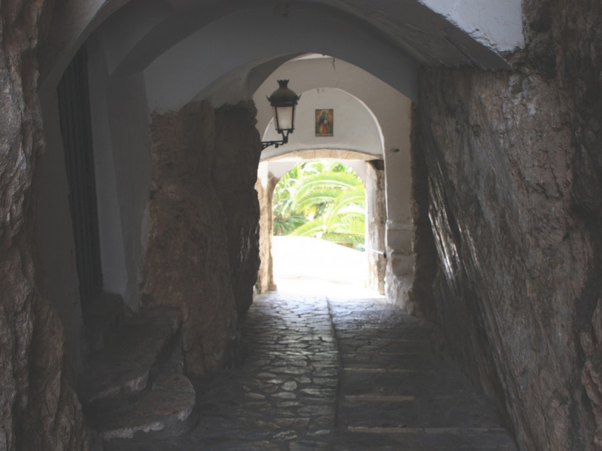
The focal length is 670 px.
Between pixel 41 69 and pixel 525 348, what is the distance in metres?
2.71

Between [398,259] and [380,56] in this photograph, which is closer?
[380,56]

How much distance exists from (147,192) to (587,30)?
3693mm

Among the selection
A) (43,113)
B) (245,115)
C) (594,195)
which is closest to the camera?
(594,195)

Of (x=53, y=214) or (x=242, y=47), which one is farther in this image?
(x=242, y=47)

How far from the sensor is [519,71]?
3232mm

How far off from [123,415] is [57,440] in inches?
40.6

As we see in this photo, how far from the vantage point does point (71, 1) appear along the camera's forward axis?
9.82 feet

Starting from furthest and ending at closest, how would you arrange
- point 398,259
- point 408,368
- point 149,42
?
1. point 398,259
2. point 408,368
3. point 149,42

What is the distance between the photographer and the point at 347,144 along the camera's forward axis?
11.9 m

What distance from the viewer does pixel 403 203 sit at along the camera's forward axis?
399 inches

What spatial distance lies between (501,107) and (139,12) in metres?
2.53

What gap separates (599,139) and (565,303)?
2.55ft

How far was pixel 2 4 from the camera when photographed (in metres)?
2.17

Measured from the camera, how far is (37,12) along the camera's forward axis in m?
2.35

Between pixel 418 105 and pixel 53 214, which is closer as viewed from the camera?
pixel 53 214

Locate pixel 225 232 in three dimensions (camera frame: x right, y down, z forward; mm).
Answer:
(-682, 59, 6078)

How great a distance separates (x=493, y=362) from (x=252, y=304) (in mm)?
5480

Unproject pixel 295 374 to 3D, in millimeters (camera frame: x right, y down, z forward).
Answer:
(-44, 1242, 5643)

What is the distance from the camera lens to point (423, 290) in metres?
7.89

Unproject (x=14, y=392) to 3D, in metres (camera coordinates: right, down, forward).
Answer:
(-0.92, 0.54, 2.18)

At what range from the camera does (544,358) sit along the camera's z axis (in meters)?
3.28

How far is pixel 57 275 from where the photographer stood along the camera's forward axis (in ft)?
12.1
